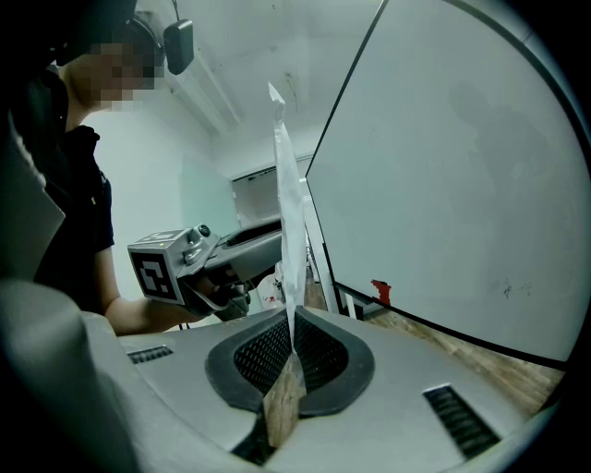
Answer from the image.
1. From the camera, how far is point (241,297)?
16.5 cm
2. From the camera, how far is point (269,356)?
7.3 cm
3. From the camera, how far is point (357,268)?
63.5 cm
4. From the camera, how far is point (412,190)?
28.2 cm
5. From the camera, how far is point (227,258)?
13.4 cm
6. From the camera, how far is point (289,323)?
9.4 cm
